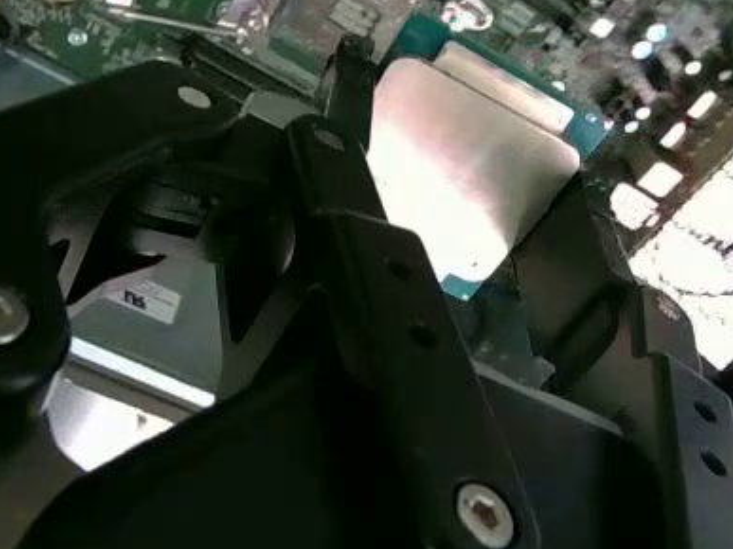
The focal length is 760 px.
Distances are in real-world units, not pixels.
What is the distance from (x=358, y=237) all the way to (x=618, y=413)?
0.138 feet

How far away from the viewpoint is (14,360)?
0.063 m

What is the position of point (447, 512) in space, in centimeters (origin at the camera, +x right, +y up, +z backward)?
(0.7, -1.9, -6.3)

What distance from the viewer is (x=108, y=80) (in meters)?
0.099

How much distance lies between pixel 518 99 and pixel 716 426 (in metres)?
0.071

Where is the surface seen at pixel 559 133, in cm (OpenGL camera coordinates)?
(3.7, 2.7, -14.0)

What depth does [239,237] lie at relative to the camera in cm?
10.8

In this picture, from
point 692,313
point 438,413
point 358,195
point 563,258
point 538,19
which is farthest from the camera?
point 692,313

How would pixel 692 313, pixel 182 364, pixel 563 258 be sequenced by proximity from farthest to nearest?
pixel 692 313
pixel 182 364
pixel 563 258

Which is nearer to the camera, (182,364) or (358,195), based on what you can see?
(358,195)

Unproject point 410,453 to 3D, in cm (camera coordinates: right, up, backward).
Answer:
(0.4, -1.5, -6.6)

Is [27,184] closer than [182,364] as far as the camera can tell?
Yes

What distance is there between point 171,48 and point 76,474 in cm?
28.5

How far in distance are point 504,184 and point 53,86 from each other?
0.255m

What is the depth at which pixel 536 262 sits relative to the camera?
0.147 metres

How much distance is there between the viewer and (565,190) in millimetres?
144

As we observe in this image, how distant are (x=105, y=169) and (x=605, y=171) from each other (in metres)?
0.300

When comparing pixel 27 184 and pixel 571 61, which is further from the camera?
pixel 571 61

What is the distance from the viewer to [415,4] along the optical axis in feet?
1.016

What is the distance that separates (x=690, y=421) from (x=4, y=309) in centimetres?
7.4

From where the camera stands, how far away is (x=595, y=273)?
12.9cm

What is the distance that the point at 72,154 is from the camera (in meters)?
0.086

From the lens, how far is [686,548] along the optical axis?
71 mm
